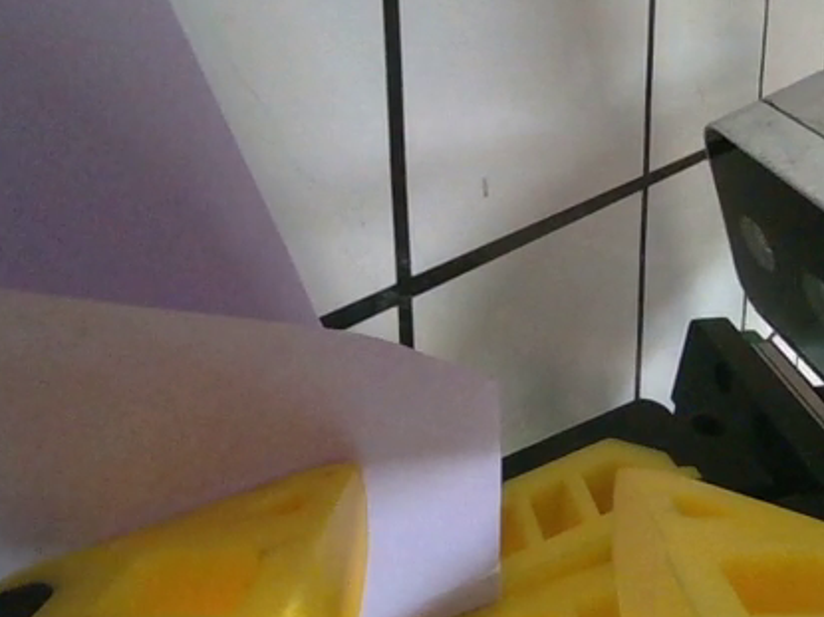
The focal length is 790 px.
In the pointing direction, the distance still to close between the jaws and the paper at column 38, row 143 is 0.4 in.
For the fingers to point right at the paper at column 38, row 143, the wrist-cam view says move up.
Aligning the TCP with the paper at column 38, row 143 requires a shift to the left.
